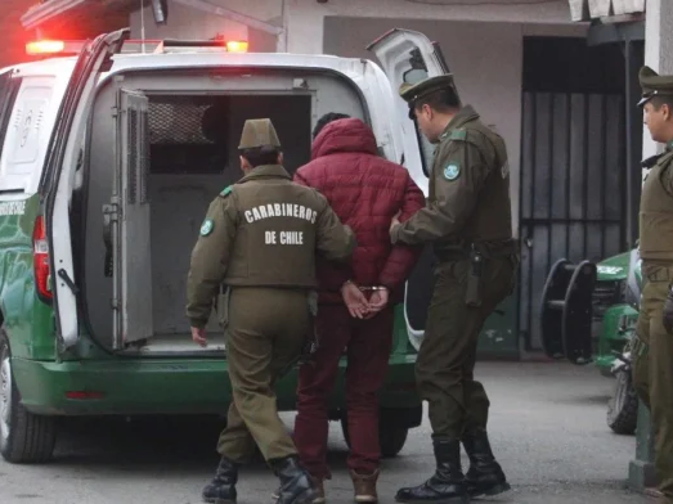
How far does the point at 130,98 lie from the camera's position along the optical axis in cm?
1805

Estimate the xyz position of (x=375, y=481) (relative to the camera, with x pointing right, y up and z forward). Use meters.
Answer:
(0.17, -1.03, 16.86)

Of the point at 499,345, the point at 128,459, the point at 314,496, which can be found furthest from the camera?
the point at 499,345

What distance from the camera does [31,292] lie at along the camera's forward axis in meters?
17.9

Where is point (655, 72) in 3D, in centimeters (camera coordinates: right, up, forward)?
(146, 82, 1731)

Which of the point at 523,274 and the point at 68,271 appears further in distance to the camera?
the point at 523,274

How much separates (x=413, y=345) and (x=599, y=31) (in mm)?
12015

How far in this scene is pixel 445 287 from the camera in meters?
16.8

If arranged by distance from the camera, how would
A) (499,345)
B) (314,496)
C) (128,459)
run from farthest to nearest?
(499,345)
(128,459)
(314,496)

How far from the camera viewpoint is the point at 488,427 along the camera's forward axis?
936 inches

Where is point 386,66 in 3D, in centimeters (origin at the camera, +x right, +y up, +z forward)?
(26, 97, 1975)

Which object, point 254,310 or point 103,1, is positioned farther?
point 103,1

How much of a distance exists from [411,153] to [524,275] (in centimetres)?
1548

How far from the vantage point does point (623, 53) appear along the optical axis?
3231cm

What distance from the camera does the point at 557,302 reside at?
20187mm

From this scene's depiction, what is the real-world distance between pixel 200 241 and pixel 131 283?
1865 mm

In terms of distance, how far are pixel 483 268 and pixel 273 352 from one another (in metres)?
1.02

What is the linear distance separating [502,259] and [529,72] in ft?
57.3

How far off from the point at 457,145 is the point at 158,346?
241 centimetres

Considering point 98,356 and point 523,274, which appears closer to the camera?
point 98,356

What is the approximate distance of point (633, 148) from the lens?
1169 inches

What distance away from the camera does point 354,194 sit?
16.8 metres

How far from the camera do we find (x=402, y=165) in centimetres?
1828
